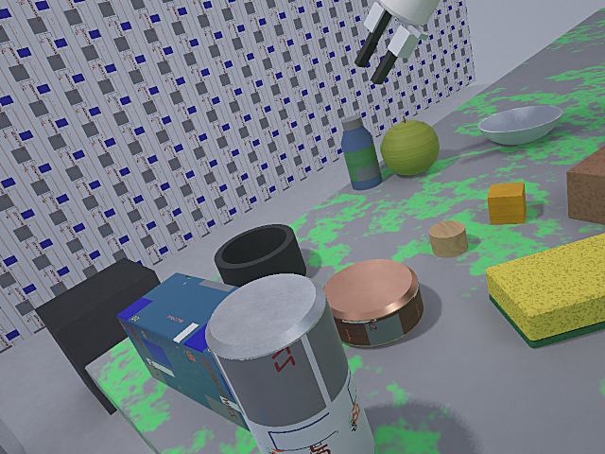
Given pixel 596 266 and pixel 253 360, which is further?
pixel 596 266

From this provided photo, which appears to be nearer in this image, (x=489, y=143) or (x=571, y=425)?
(x=571, y=425)

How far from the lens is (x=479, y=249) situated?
1.397 feet

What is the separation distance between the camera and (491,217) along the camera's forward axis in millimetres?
455

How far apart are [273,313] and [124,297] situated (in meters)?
1.64

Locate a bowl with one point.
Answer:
[520,122]

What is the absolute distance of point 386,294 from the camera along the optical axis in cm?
34.7

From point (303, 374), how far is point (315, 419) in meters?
0.03

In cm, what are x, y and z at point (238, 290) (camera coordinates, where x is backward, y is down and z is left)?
(-24.5, 3.6, 3.6)

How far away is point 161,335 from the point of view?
321 millimetres

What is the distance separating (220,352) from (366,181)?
477 millimetres

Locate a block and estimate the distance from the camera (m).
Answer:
(507, 203), 0.440 m

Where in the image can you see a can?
(288,368)

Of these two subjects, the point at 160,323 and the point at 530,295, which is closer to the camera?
the point at 530,295

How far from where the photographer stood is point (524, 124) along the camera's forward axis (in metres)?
0.67

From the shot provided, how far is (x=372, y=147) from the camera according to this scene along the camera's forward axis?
2.076 feet

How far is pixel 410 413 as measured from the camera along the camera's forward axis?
28.3cm

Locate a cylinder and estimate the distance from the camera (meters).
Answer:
(448, 238), 0.418 meters

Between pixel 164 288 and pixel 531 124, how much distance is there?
1.941 ft

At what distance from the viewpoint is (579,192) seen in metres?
0.41

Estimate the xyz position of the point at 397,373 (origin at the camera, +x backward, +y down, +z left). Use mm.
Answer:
(-317, 108, -70)
